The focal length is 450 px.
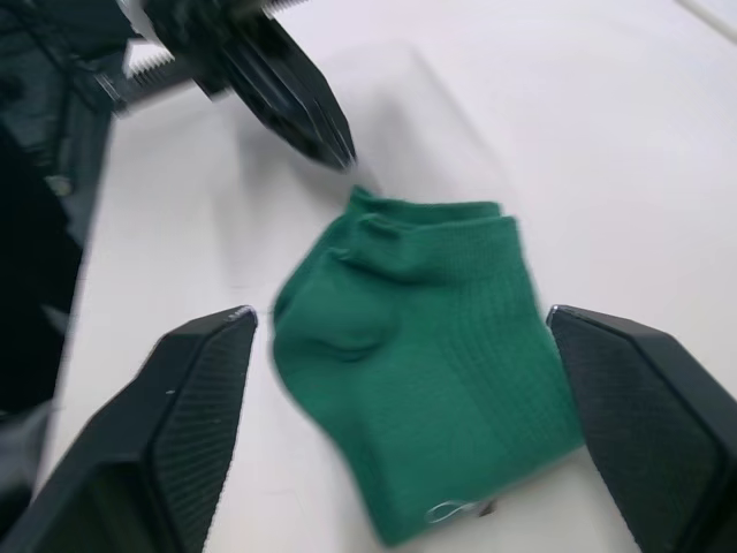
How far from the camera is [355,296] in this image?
0.561 feet

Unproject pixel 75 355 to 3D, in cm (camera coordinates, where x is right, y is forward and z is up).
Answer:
(-14.2, 21.6, -3.9)

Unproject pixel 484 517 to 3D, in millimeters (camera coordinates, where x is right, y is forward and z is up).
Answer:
(36, 139, -76)

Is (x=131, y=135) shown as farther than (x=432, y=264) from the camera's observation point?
Yes

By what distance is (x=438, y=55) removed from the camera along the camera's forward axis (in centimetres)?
30.1

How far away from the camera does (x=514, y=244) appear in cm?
17.6

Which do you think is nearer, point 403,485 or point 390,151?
point 403,485

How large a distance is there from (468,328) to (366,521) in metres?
0.07

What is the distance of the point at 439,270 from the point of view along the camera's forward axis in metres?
0.17

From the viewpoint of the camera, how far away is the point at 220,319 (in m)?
0.09

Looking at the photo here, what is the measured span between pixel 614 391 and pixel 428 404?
7.8 centimetres

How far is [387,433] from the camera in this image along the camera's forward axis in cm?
14.4

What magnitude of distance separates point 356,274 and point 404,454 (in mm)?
70

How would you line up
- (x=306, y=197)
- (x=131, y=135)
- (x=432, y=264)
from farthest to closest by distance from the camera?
(x=131, y=135) > (x=306, y=197) > (x=432, y=264)

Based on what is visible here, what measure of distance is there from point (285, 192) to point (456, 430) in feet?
0.54

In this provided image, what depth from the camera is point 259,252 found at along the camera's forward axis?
23.1cm

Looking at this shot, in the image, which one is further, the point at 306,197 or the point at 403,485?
the point at 306,197

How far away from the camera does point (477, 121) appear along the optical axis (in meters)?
0.26

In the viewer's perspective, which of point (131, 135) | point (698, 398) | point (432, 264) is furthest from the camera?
point (131, 135)

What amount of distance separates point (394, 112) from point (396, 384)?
0.18 m

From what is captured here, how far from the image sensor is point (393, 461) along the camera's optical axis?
13.9cm

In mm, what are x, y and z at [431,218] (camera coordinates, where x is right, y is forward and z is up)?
(26, 186, 23)

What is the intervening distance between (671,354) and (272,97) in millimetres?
171
